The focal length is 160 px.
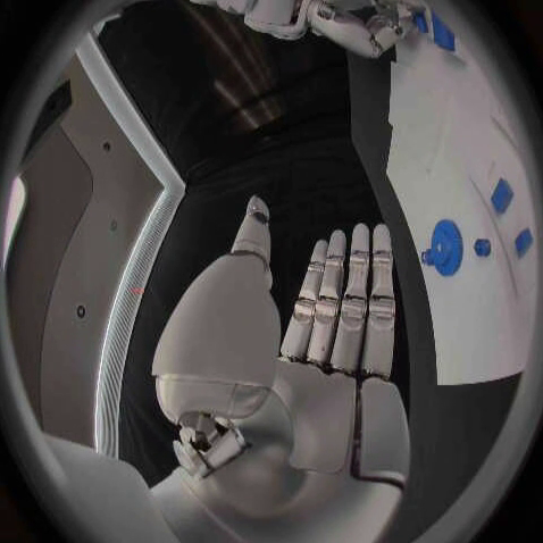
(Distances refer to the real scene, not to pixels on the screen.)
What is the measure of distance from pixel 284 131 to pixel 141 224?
58.73 inches

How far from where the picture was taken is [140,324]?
107.6 centimetres

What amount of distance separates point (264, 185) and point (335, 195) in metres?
0.53

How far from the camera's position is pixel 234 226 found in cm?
103.5

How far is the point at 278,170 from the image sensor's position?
1.10 m

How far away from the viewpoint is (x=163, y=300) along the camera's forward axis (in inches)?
41.43

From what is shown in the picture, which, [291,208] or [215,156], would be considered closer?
[291,208]

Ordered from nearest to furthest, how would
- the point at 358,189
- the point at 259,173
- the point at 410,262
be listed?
the point at 410,262 → the point at 358,189 → the point at 259,173

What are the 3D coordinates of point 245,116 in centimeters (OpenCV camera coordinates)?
(-21.1, -101.3, 101.4)

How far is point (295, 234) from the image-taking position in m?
0.86

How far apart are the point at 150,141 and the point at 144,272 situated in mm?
1140

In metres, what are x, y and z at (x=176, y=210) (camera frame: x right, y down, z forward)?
(-1.046, -0.537, 1.473)

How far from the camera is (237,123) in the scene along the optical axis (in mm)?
1065

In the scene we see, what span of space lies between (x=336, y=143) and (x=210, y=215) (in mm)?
1135

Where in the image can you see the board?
[476, 317]

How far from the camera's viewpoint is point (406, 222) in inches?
10.50

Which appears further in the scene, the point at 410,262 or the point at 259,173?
the point at 259,173

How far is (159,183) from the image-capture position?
131.2cm
